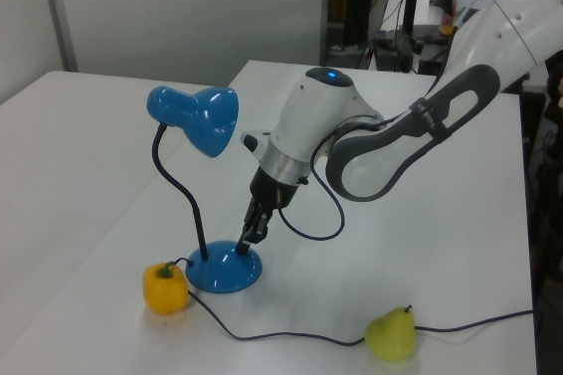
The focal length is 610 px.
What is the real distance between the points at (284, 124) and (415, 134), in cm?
19.9
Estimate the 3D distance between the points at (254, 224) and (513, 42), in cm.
47.4
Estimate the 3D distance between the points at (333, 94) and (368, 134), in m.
0.079
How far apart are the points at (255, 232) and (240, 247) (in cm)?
8.6
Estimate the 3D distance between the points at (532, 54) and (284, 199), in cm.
41.1
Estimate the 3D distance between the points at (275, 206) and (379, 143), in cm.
22.6
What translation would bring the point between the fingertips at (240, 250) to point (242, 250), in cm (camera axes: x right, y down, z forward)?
0.4, -0.1, -1.6
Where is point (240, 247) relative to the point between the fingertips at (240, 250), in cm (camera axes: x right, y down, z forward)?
0.0, -0.6, -2.2
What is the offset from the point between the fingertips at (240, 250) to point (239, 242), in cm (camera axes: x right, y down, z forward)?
-0.2, -1.5, -1.9
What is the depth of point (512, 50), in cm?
79.7
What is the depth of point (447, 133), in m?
0.825
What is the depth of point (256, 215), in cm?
101.3
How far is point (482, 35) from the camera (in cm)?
80.5
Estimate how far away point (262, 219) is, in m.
1.005
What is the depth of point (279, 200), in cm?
98.7
